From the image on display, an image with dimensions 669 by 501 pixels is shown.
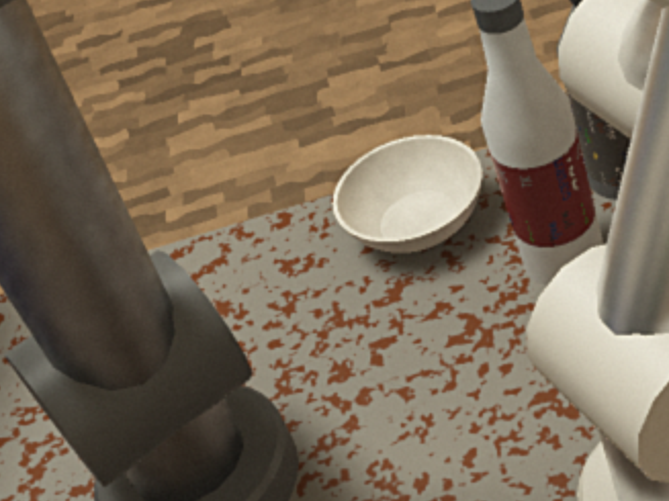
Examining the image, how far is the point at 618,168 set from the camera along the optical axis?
980mm

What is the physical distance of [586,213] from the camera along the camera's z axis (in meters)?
0.927

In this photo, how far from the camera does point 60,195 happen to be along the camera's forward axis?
2.211ft

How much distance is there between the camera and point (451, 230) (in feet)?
3.266

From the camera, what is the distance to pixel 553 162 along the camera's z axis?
88.3 centimetres

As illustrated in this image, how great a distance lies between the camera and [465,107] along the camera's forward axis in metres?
2.197
